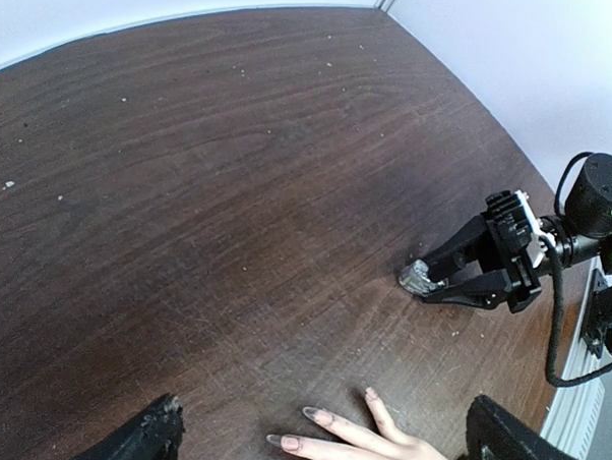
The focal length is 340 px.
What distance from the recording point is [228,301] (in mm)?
247

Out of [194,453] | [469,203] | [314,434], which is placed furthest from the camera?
[469,203]

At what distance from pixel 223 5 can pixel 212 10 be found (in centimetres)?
3.3

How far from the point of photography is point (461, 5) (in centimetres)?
56.9

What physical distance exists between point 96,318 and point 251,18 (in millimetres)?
448

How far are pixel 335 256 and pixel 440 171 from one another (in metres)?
0.22

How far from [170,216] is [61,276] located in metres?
0.10

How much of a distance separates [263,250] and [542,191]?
55.0 centimetres

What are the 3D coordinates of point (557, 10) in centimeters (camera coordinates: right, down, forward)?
(46.5, -42.1, 43.2)

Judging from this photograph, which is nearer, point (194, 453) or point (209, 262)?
point (194, 453)

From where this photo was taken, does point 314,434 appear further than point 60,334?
Yes

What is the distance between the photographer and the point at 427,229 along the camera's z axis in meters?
0.36

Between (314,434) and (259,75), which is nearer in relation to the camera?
(314,434)

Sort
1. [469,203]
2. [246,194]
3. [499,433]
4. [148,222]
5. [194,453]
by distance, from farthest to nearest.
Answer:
[469,203] → [246,194] → [148,222] → [194,453] → [499,433]

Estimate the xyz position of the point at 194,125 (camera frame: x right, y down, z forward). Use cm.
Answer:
(-10.9, -10.1, 31.2)

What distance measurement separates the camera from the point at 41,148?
0.790ft

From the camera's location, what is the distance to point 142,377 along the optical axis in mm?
199

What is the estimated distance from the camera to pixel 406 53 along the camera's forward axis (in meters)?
0.57

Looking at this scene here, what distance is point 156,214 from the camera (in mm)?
257

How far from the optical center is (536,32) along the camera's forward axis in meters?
0.48

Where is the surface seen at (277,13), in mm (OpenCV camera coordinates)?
(-50, -347, 476)

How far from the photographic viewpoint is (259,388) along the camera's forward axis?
225mm

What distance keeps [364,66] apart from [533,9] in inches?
15.32
